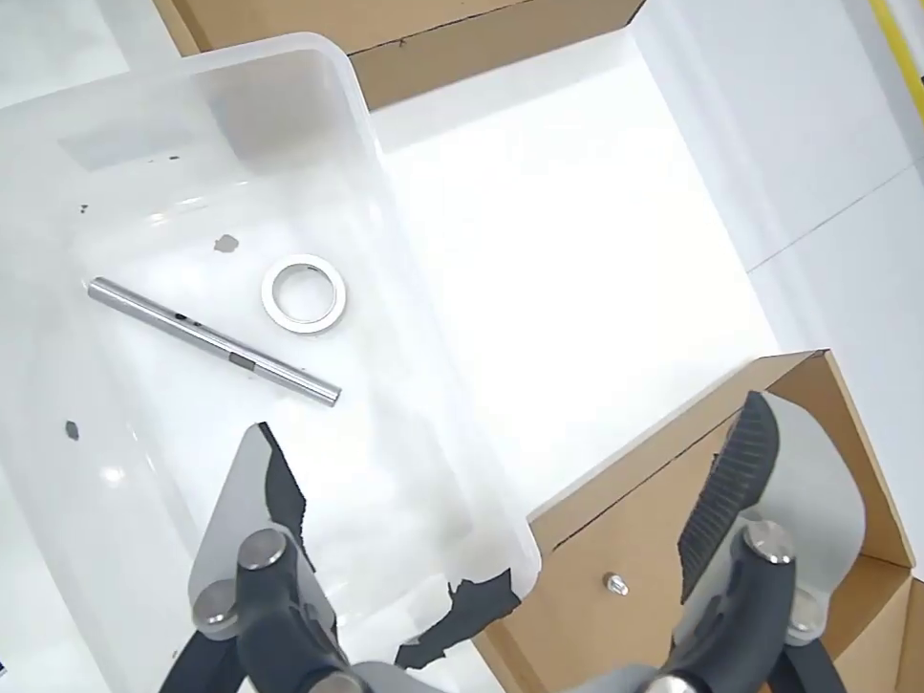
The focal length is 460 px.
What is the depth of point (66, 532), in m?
0.196
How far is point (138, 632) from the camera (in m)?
0.217
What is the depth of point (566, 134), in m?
0.362
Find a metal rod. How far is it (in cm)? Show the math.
Pixel: (108, 292)
Endpoints: (88, 283), (337, 399)
Apparent size = √((337 − 88)² + (399 − 283)²) = 275 px
Physical size ≈ 15.9 cm
Depth = focal length × physical size ÷ apparent size = 460 × 15.9 ÷ 275 = 26.6 cm
